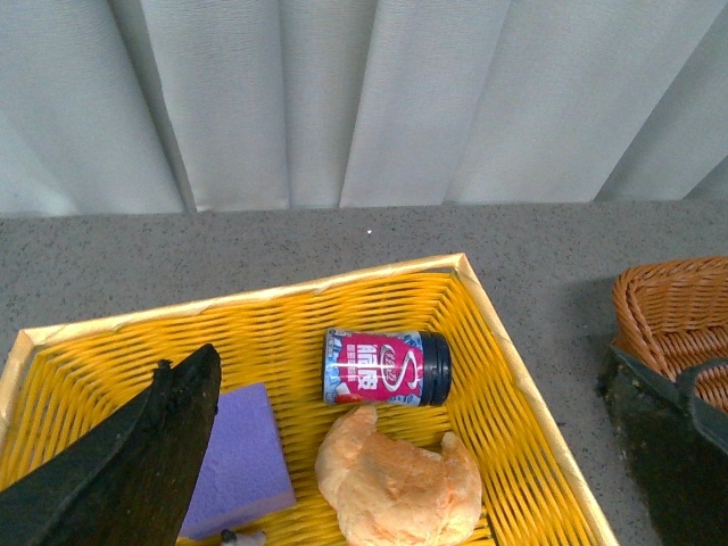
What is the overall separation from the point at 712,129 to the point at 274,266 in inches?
16.21

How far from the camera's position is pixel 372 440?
0.257 m

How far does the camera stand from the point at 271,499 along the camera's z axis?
220mm

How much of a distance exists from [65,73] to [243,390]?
22.5cm

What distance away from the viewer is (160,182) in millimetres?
366

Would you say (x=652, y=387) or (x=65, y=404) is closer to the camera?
(x=652, y=387)

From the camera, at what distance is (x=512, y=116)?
1.199 ft

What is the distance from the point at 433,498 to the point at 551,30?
12.08 inches

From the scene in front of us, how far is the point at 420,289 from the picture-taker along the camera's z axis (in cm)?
32.0

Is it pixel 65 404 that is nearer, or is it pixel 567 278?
pixel 65 404

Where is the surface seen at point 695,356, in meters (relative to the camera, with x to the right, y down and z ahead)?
(0.268, 0.062, 0.363)

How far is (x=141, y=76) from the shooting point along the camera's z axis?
30.1 cm

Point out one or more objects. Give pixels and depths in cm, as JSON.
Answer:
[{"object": "yellow basket", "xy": [501, 340], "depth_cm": 28.5}]

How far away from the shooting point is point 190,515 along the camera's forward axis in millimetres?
207

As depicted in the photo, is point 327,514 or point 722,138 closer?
point 327,514

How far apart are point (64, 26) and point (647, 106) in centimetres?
42.3

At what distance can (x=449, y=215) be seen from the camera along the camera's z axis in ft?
1.431

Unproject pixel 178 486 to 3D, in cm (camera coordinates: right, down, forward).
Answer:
(-3.4, 3.8, 8.3)
